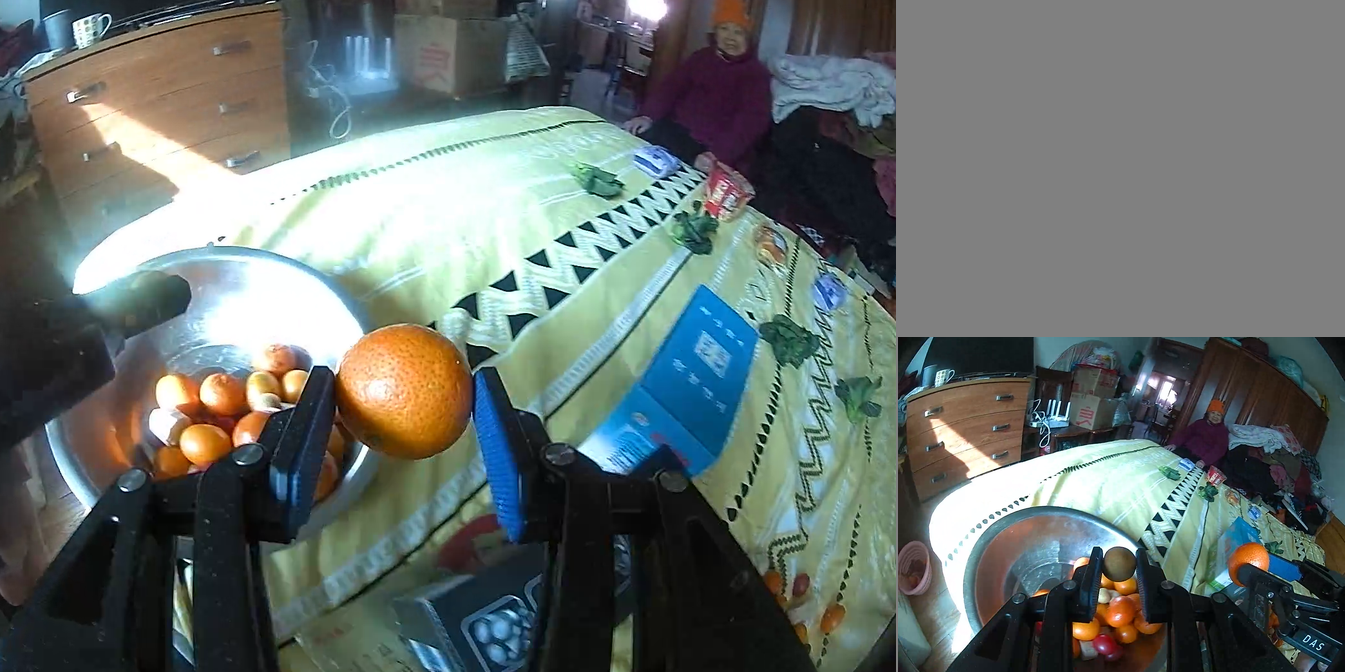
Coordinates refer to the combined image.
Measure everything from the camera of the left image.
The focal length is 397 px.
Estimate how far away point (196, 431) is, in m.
0.26
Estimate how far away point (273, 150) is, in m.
1.18
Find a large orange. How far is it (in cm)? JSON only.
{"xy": [404, 390], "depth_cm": 10.2}
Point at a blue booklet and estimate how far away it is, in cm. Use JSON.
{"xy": [700, 378], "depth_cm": 21.1}
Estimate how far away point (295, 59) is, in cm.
119.8
